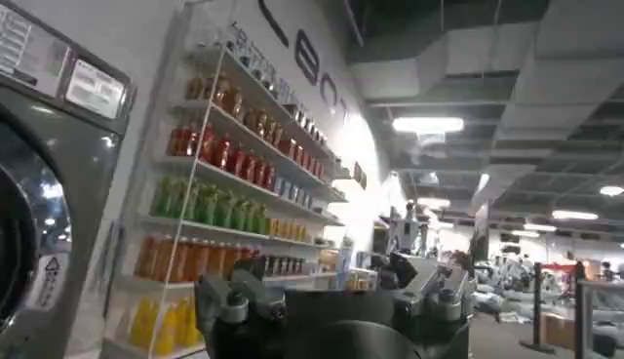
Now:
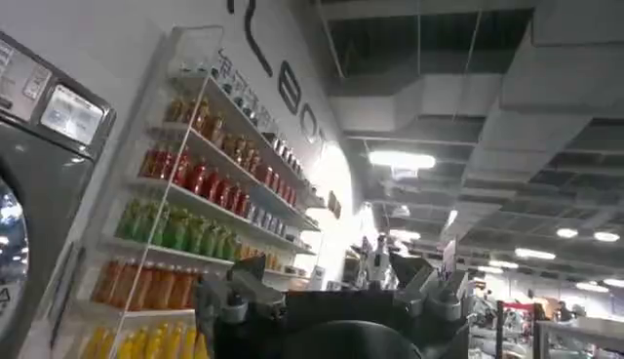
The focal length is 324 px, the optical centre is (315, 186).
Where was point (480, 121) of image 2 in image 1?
[512, 76]
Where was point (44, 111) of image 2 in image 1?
[68, 87]
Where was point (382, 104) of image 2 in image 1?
[405, 67]
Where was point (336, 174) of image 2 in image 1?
[360, 143]
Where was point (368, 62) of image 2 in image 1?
[387, 24]
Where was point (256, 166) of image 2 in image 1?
[279, 139]
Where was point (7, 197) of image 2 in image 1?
[45, 174]
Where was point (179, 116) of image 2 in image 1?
[200, 93]
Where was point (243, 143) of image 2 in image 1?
[264, 117]
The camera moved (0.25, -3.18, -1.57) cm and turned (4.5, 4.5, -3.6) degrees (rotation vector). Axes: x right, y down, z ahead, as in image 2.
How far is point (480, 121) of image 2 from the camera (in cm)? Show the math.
In image 1: (512, 76)
Lens distortion: small
Without the rotation = (512, 76) rotated by (-4.5, -4.5, 3.6) degrees = (480, 119)
Disparity in y = 119 - 121 = -2 px, too small to triangulate
Depth: about 537.4 cm
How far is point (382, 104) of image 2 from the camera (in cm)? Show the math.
In image 1: (405, 67)
Lens distortion: small
Without the rotation = (405, 67) rotated by (-4.5, -4.5, 3.6) degrees = (382, 102)
Disparity in y = 102 - 104 = -2 px, too small to triangulate
Depth: about 496.1 cm
